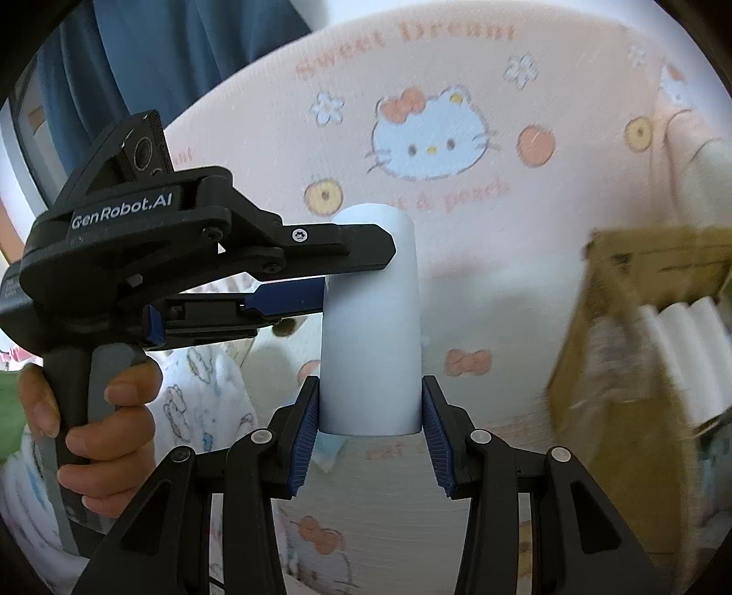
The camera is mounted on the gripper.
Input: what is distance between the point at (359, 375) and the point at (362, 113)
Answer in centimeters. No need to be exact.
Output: around 43 cm
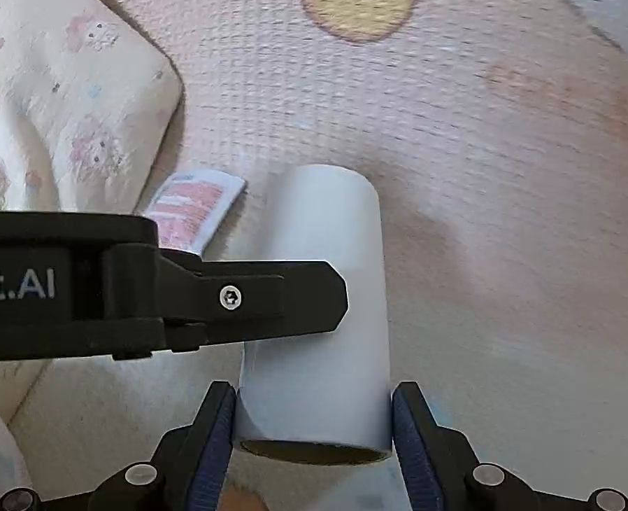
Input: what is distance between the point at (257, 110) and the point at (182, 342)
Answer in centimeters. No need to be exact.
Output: around 17 cm
